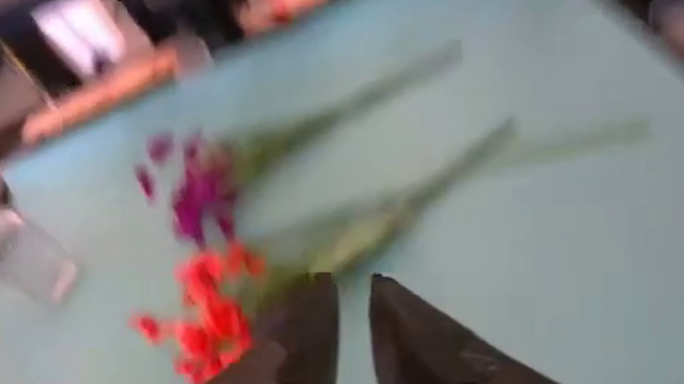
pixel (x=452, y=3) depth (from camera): 52 centimetres
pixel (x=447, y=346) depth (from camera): 7 centimetres
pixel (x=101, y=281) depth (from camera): 45 centimetres
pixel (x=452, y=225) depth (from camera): 35 centimetres
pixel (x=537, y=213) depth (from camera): 33 centimetres
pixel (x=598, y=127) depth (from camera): 36 centimetres
